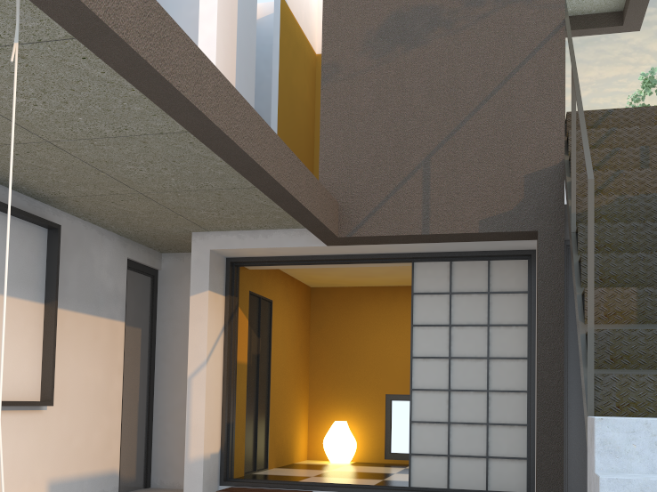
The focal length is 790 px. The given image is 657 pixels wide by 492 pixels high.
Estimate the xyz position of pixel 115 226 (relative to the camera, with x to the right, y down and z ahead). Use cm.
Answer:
(-170, -15, 631)

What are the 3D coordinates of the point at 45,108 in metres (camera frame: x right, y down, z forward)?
(-1.34, -0.64, 3.83)

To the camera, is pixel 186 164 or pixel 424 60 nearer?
pixel 186 164

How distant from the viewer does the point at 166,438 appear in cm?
705

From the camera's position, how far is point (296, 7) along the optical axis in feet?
30.1

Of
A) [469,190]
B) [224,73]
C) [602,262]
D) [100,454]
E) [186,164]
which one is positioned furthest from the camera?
[224,73]

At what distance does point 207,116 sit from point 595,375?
2.02 m

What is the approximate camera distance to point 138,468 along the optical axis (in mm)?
6829

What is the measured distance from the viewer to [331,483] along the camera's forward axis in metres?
6.32

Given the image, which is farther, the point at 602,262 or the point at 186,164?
the point at 186,164

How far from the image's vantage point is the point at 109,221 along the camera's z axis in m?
6.16

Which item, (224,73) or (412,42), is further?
(224,73)

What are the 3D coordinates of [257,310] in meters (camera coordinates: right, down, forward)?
(-0.68, 0.62, 7.58)

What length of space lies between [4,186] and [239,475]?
323 cm

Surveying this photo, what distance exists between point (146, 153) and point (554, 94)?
114 inches

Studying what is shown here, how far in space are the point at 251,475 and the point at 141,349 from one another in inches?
60.2

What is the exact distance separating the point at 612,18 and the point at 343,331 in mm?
4613

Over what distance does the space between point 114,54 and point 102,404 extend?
3.99m

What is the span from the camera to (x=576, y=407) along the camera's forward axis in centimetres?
561

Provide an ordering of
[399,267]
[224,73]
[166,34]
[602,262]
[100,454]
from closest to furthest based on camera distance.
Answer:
[166,34] → [602,262] → [100,454] → [224,73] → [399,267]

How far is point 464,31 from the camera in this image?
5.92 meters

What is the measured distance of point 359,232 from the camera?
5.81 m

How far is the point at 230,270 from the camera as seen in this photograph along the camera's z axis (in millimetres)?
6738
